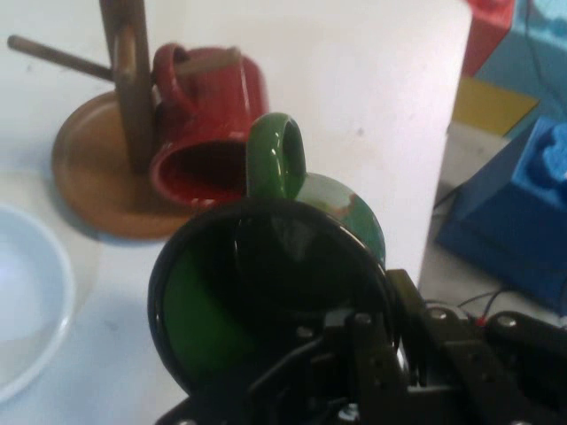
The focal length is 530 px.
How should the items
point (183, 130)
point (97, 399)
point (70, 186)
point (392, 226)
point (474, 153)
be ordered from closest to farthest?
1. point (183, 130)
2. point (97, 399)
3. point (70, 186)
4. point (392, 226)
5. point (474, 153)

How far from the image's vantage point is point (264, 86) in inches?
16.47

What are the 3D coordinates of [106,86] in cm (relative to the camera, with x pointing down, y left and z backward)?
(-11.9, 16.8, -51.1)

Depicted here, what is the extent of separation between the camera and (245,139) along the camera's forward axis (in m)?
0.360

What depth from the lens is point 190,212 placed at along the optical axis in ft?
1.506

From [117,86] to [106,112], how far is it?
5.59 inches

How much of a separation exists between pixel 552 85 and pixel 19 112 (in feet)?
3.177

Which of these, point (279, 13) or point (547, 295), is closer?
point (279, 13)

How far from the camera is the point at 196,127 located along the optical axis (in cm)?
35.6

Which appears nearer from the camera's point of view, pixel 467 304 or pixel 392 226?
pixel 392 226

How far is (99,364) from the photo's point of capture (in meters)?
0.414

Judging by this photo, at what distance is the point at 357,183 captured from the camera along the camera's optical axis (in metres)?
0.512

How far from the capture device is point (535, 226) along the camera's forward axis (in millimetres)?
893

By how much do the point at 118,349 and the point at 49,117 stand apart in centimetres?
22.1

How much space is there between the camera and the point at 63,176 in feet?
1.461

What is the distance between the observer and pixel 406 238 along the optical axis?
0.497m

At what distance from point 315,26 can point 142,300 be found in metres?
0.343

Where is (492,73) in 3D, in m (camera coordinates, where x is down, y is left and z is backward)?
(-0.279, -0.417, -1.085)

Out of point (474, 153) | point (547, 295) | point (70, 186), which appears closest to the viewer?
point (70, 186)

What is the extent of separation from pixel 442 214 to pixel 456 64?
0.598 meters

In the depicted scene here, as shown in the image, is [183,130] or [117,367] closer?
[183,130]

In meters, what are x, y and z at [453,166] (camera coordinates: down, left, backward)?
(-0.102, -0.377, -1.201)

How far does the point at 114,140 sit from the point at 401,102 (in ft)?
0.948
